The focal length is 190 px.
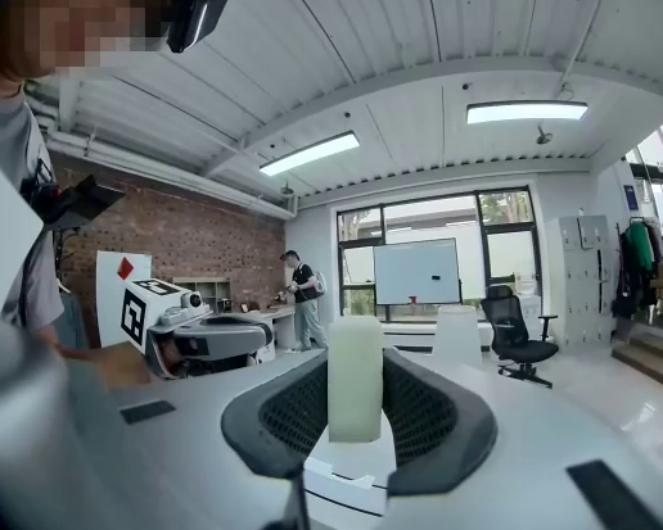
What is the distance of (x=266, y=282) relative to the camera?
11.784ft

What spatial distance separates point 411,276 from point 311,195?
2.420 metres

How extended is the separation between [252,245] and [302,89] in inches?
101.65

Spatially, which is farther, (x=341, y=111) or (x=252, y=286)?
(x=252, y=286)

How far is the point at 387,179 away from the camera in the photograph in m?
2.936

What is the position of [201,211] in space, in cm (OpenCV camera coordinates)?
(-190.7, -75.1, 254.7)

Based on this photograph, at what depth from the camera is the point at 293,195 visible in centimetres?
367.8

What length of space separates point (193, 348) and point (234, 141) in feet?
8.490

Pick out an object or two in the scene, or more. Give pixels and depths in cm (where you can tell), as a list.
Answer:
- wall (190, 241): 242.6 cm
- food (355, 381)

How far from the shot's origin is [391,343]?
272.3 cm

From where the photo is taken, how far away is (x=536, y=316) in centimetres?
161.1

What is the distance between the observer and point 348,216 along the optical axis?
3683 mm

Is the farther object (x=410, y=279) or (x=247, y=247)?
(x=247, y=247)

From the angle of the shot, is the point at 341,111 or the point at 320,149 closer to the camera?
the point at 341,111

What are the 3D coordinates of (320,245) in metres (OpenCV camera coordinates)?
(-0.212, -0.366, 3.703)

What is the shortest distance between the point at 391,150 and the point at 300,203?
2.123m

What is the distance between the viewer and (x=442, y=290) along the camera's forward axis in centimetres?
231.6

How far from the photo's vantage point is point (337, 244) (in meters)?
3.709
